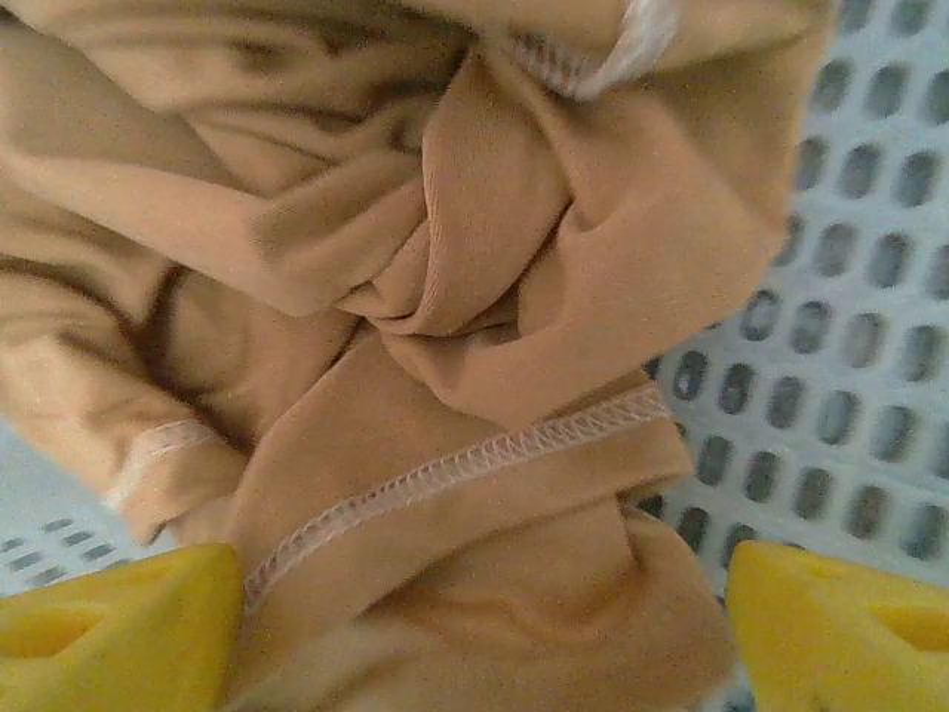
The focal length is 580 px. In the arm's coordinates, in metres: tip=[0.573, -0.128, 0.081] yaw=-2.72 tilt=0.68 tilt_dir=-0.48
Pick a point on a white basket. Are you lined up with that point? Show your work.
White basket: at (868, 297)
Spot straight below the gripper: (498, 559)
Error right in the picture ~ 0.060 m
Error up in the picture ~ 0.046 m
Picture right, in the arm's axes = (cos(yaw), sin(yaw)) = (cos(-2.72), sin(-2.72)) = (-0.912, -0.409)
Picture up, in the arm's axes = (-sin(yaw), cos(yaw)) = (0.409, -0.912)
Move = error right * picture right + error up * picture up = 0.060 * (-0.912, -0.409) + 0.046 * (0.409, -0.912) = (-0.036, -0.066) m
Target = tip + move = (0.573, -0.128) + (-0.036, -0.066) = (0.537, -0.194) m
Distance to move = sqrt((-0.036)**2 + (-0.066)**2) = 0.075 m
Lined up (within 0.02 m)? 0.075 >= 0.02, so no
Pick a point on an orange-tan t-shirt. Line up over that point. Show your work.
Orange-tan t-shirt: at (447, 297)
Spot straight below the gripper: (498, 559)
Error right in the picture ~ -0.001 m
Error up in the picture ~ 0.043 m
Picture right, in the arm's axes = (cos(yaw), sin(yaw)) = (cos(-2.72), sin(-2.72)) = (-0.912, -0.409)
Picture up, in the arm's axes = (-sin(yaw), cos(yaw)) = (0.409, -0.912)
Move = error right * picture right + error up * picture up = -0.001 * (-0.912, -0.409) + 0.043 * (0.409, -0.912) = (0.018, -0.039) m
Target = tip + move = (0.573, -0.128) + (0.018, -0.039) = (0.591, -0.167) m
Distance to move = sqrt(0.018**2 + (-0.039)**2) = 0.043 m
Lined up to begin with (within 0.02 m)? 0.043 >= 0.02, so no
